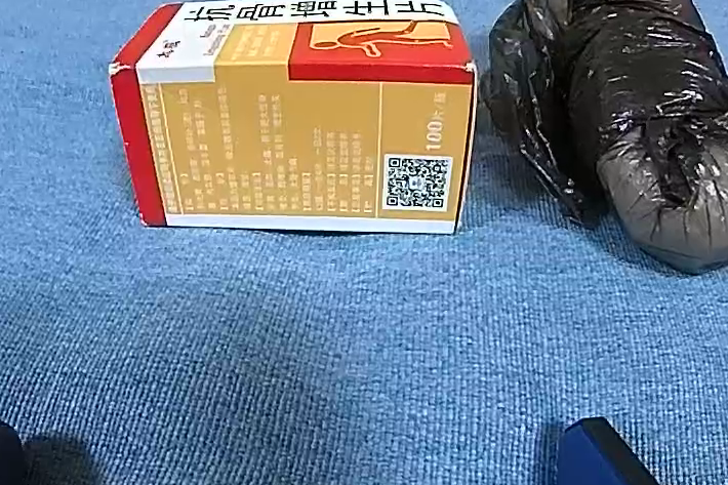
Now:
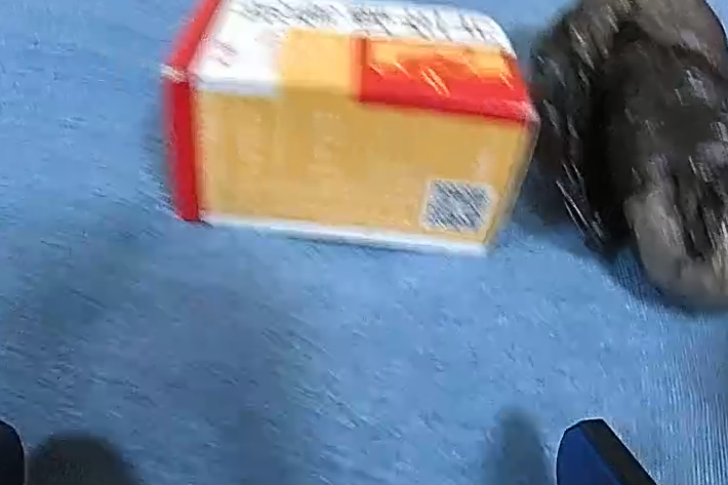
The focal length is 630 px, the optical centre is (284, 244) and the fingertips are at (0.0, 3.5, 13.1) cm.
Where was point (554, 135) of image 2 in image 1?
[514, 104]
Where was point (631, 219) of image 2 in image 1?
[605, 180]
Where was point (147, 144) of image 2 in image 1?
[116, 159]
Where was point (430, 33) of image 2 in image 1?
[371, 13]
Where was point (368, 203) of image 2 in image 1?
[325, 188]
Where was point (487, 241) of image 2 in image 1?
[455, 217]
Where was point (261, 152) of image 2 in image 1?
[211, 142]
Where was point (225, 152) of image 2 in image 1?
[175, 146]
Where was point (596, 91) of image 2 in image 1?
[558, 63]
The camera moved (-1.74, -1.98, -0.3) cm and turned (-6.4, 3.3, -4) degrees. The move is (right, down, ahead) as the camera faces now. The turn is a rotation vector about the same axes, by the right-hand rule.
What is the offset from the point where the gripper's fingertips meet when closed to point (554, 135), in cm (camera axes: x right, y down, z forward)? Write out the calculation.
Same point in image 1: (514, 104)
Lens distortion: noticeable, but triangulation still works here
Corrected for the turn = (514, 104) rotated by (6.4, -3.3, 4) degrees = (492, 47)
Disparity in y = 47 - 135 = -88 px
Pixels from centre = 47 - 244 = -197 px
Depth = (focal length * move down - pixels from centre * move ahead) / disparity = (630 * (-1.98) - (-197) * (-0.3)) / (-88) = (-1247.4 - 59.1) / (-88) = -1306.5 / (-88) = 14.8 cm
Right of the camera ~ 6.9 cm
Down from the camera ~ -2.8 cm
From the fingertips = (right, down, depth) - fingertips = (6.9, -2.8, 14.8) - (0.0, 3.5, 13.1) = (6.9, -6.3, 1.7) cm
Is that point where the fingertips would close? no
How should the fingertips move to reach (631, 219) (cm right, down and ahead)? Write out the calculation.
Same point in image 1: (605, 180)
Lens distortion: noticeable, but triangulation still works here
Corrected for the turn = (605, 180) rotated by (6.4, -3.3, 4) degrees = (571, 132)
Disparity in y = 132 - 219 = -87 px
Pixels from centre = 132 - 244 = -112 px
Depth = (focal length * move down - pixels from centre * move ahead) / disparity = (630 * (-1.98) - (-112) * (-0.3)) / (-87) = (-1247.4 - 33.6) / (-87) = -1281 / (-87) = 14.7 cm
Right of the camera ~ 9.1 cm
Down from the camera ~ -0.6 cm
From the fingertips = (right, down, depth) - fingertips = (9.1, -0.6, 14.7) - (0.0, 3.5, 13.1) = (9.1, -4.1, 1.6) cm
Is that point where the fingertips would close? no
